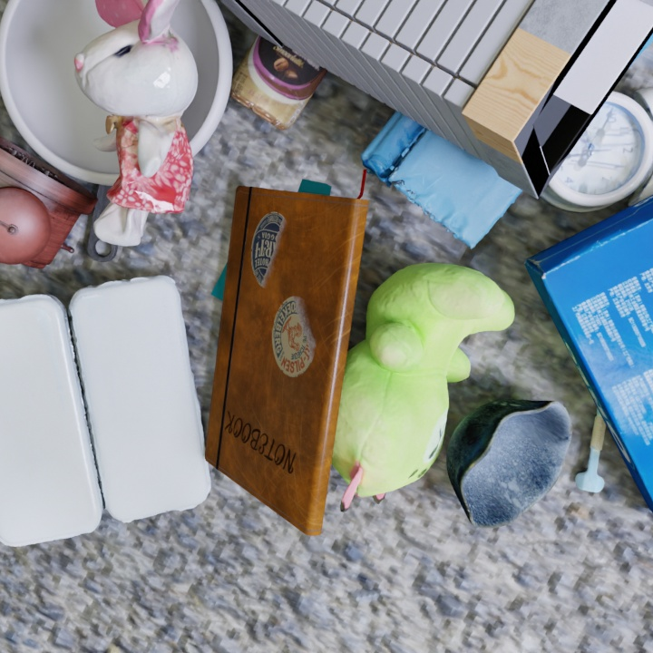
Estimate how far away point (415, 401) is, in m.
0.56
